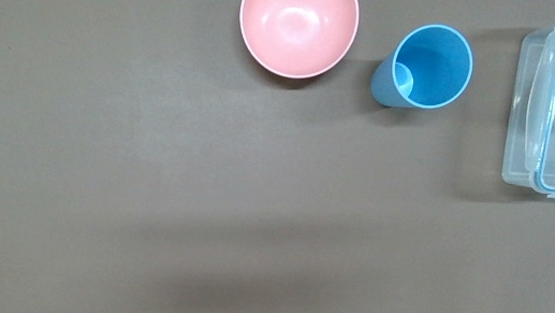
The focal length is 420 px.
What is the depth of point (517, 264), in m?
0.565
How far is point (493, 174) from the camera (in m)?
0.547
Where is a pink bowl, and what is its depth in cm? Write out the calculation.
Pixel: (298, 5)
Edge pixels: (241, 19), (358, 19)
Size in pixels = 358 - 241 = 117 px
True size: about 13.5 cm
Distance = focal length * true size / size in pixels = 420 * 13.5 / 117 = 48.5 cm
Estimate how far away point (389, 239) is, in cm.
56.2
